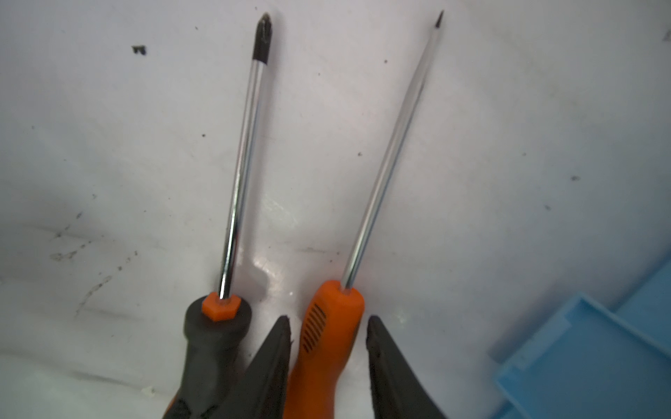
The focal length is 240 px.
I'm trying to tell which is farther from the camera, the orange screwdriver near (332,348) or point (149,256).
Point (149,256).
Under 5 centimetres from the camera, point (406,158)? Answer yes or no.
No.
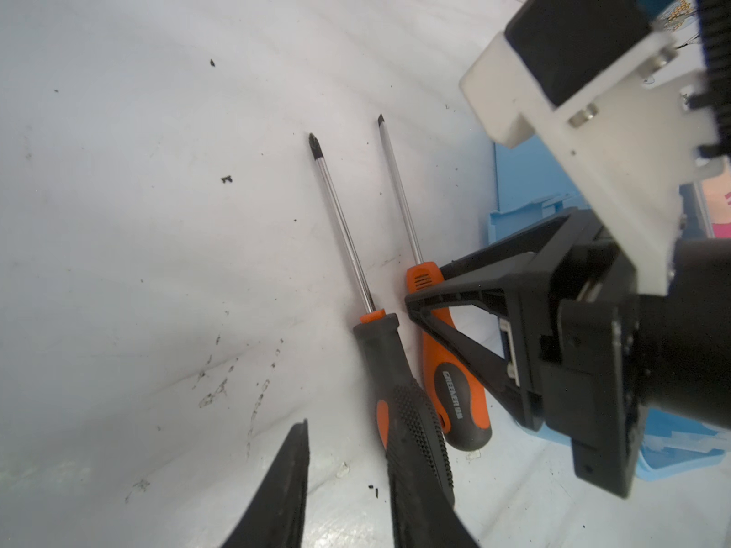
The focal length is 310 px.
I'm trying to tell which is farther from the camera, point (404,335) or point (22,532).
Point (404,335).
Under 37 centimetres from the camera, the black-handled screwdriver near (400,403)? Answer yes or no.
Yes.
